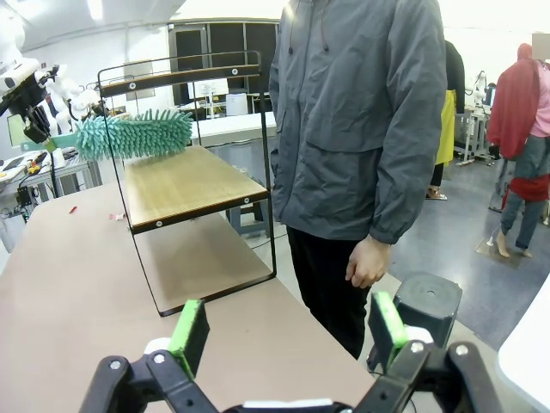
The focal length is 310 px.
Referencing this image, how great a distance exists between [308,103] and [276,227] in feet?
6.540

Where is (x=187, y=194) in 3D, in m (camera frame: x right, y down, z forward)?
(-0.134, -0.030, 0.462)

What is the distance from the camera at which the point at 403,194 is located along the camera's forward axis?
50.4 centimetres

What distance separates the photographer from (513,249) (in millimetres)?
1866

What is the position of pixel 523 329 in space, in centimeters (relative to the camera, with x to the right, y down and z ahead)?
(38.7, 18.0, 34.4)

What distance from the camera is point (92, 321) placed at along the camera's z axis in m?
0.431

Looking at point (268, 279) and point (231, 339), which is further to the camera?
point (268, 279)

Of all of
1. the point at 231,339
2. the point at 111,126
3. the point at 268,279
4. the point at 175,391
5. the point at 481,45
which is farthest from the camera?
the point at 481,45

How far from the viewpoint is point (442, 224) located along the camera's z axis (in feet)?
7.538

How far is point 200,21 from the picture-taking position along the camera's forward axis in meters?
5.760

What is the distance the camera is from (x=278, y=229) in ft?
8.409

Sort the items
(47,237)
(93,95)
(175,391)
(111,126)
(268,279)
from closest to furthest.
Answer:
1. (175,391)
2. (268,279)
3. (111,126)
4. (47,237)
5. (93,95)

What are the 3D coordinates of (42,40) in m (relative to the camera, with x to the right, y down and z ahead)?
(-4.404, -3.284, 3.972)

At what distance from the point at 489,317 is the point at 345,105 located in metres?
1.521

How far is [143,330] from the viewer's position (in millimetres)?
420

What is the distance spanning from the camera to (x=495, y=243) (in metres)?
1.968

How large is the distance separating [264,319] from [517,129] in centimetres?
193.6

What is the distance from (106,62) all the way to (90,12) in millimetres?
1417

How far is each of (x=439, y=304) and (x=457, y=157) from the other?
3812mm

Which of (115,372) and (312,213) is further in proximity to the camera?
(312,213)

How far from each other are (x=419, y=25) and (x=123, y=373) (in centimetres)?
59.1

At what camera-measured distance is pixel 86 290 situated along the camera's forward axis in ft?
1.648

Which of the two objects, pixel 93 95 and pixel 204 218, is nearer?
pixel 204 218
